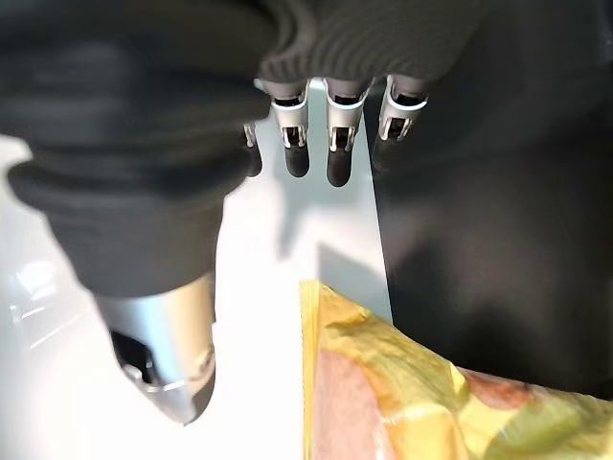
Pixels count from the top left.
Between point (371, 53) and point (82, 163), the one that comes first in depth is point (82, 163).
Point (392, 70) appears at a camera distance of 7.6 cm.
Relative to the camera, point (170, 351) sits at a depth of 6.8 cm.
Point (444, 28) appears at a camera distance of 6.5 cm.
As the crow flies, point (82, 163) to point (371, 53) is 6.1 cm.
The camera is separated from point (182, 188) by 5.1 cm.
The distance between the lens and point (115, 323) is 6.3 cm.
